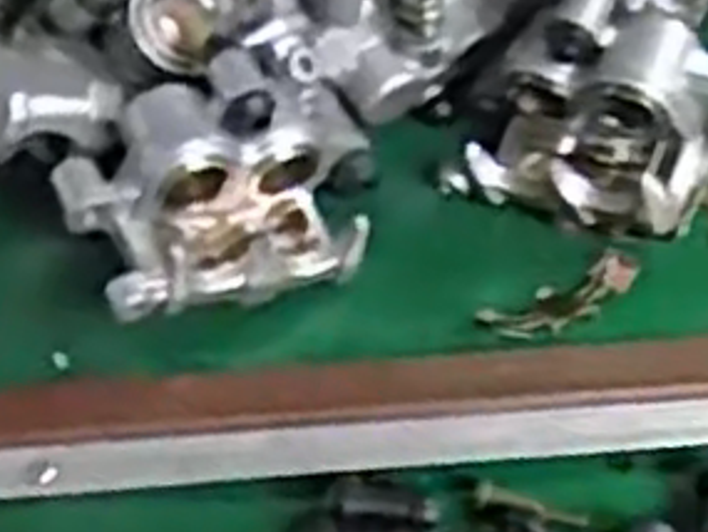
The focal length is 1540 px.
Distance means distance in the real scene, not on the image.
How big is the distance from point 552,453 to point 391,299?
0.085 meters

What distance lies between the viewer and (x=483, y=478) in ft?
1.485

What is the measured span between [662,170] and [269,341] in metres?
0.139

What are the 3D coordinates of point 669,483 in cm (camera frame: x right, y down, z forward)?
(9.3, 6.4, 45.1)

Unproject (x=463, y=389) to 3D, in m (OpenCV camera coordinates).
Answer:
(0.034, 0.038, 0.472)

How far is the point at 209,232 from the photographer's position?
49.4 cm

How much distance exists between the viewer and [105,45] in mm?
519

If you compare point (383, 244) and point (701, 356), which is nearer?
point (701, 356)

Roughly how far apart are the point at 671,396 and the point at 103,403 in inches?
6.88

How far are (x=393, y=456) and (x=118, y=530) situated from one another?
83 mm

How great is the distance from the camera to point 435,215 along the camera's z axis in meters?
0.531

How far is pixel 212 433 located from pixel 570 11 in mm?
174

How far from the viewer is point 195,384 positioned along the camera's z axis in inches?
19.00

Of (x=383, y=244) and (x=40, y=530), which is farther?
(x=383, y=244)

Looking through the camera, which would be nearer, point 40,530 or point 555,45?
point 40,530

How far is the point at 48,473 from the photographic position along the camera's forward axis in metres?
0.452

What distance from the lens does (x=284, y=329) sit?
0.508 m

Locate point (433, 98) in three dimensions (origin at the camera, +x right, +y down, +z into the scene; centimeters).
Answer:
(2.9, -6.0, 55.4)

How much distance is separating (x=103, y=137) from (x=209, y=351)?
77 millimetres

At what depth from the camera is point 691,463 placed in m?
0.453

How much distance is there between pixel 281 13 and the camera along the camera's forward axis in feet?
1.623
